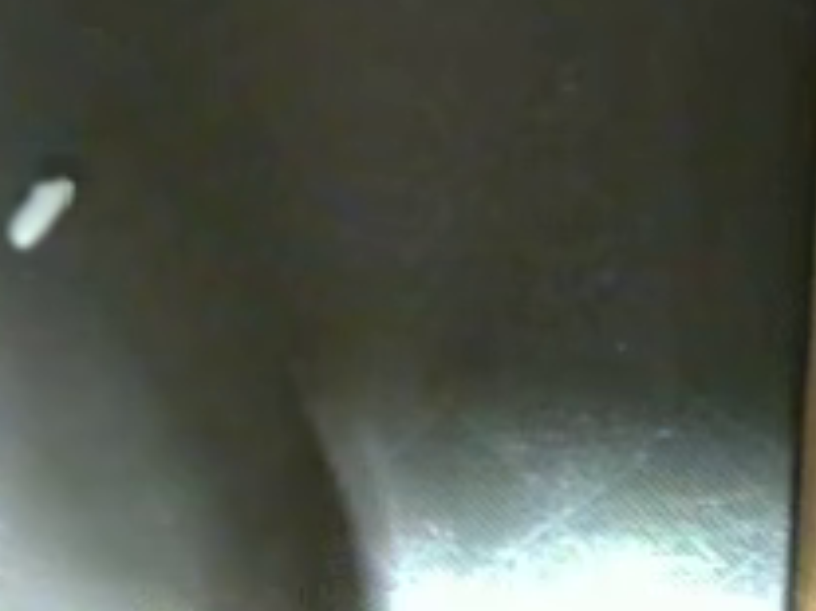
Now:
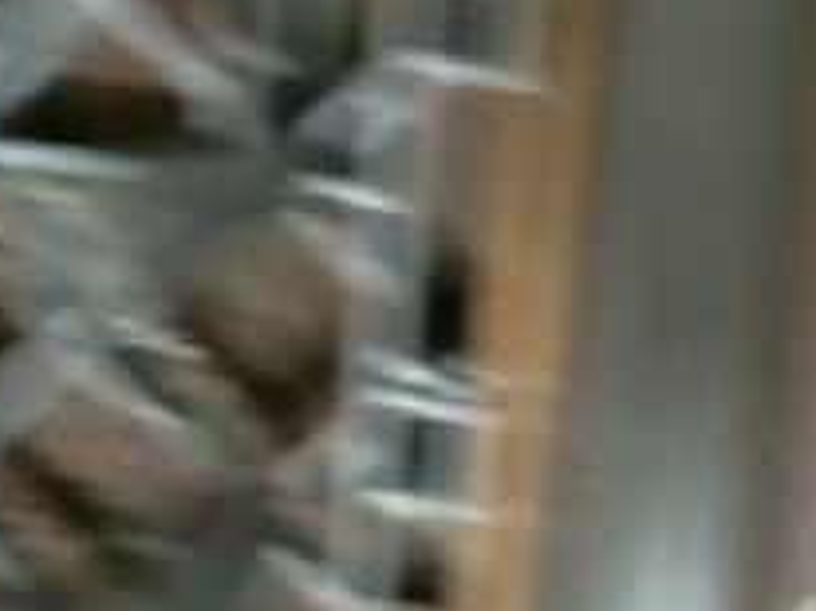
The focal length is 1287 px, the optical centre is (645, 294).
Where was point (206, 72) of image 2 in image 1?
out of view
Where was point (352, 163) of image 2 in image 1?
out of view
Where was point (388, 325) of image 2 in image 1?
out of view
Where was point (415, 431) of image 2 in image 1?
out of view
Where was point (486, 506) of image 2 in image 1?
out of view
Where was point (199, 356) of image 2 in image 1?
out of view
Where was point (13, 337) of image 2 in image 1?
out of view
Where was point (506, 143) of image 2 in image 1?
out of view
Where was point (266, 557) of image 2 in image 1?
out of view
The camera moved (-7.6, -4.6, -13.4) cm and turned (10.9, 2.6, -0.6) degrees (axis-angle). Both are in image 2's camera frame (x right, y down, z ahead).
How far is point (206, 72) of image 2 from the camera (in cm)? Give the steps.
In image 1: out of view, so can't triangulate
Depth by eye ≈ 18.9 cm
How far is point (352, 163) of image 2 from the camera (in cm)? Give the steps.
In image 1: out of view, so can't triangulate
Depth by eye ≈ 19.2 cm
